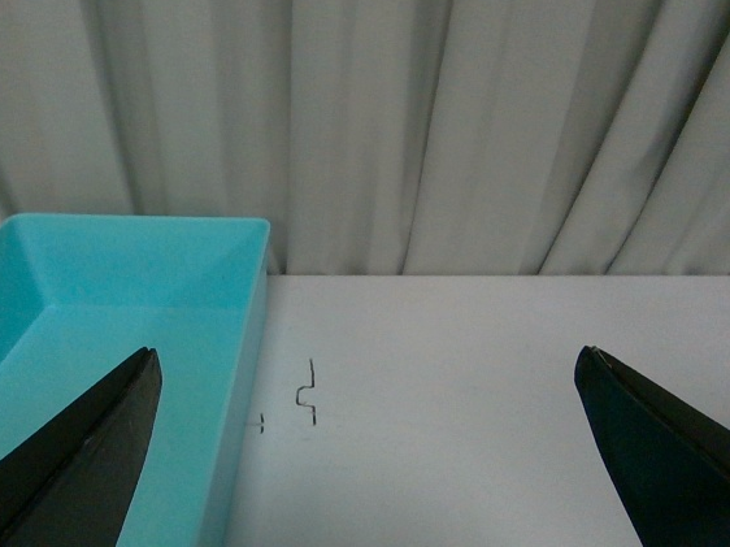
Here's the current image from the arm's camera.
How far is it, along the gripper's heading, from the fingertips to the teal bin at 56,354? Around 27.4cm.
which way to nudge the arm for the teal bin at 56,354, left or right Left.
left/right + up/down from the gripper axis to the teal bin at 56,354 23.9cm to the left / 24.8cm down.
